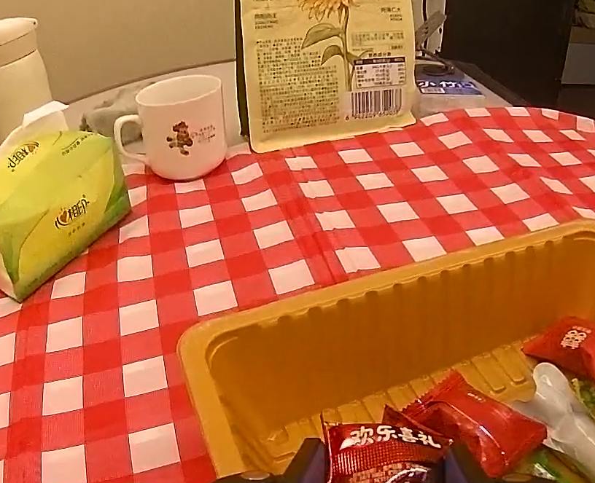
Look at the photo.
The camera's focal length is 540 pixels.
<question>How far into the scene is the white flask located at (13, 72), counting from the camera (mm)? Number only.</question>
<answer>455</answer>
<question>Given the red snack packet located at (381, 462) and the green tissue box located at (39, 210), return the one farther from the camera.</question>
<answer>green tissue box</answer>
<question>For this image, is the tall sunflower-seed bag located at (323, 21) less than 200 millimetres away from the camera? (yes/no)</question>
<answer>no</answer>
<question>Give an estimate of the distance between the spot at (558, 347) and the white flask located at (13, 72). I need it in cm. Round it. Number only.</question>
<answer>51</answer>
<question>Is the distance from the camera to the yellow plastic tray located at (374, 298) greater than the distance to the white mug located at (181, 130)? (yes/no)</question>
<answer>no</answer>
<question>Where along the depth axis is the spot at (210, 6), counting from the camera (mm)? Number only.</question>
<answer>1115</answer>
